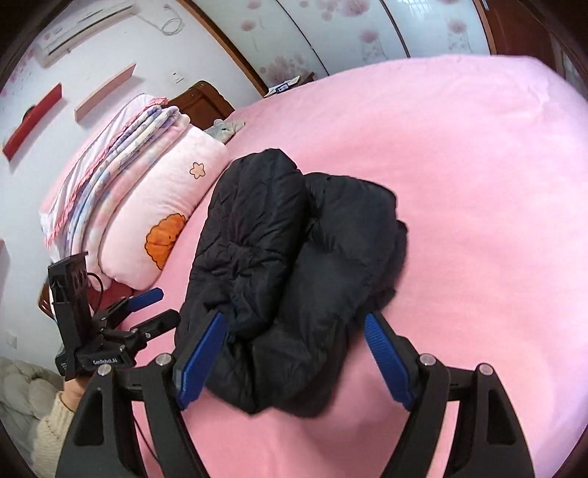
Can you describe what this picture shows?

A black puffy garment lies folded on a bed with a pink cover, with pillows stacked to the left and parts of grippers with blue pads in view.

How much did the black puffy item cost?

I can't tell its price from the photo.

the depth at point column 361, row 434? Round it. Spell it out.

nineteen centimetres

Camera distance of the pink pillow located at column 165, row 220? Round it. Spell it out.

sixty-six centimetres

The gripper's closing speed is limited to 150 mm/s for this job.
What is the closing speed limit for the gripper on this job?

The closing speed limit is 150 mm/s.

